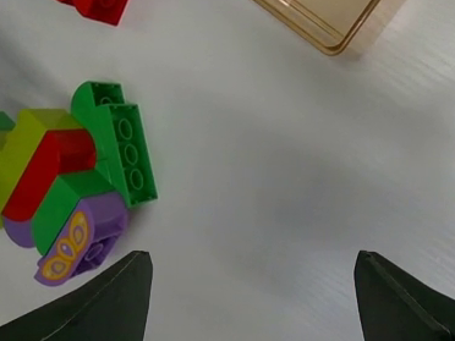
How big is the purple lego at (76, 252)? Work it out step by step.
Real size ~ 6.4 cm
Edges: (54, 285), (117, 193)
Size in the image = sqrt((117 - 54)**2 + (285 - 193)**2) = 112 px
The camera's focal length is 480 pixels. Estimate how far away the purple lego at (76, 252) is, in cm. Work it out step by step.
Depth = focal length * real size / size in the image = 480 * 6.4 / 112 = 27.4 cm
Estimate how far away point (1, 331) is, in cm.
8.6
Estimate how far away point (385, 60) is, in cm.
25.5
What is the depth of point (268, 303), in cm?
30.0
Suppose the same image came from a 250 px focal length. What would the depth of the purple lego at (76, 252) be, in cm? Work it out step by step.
Depth = focal length * real size / size in the image = 250 * 6.4 / 112 = 14.3 cm
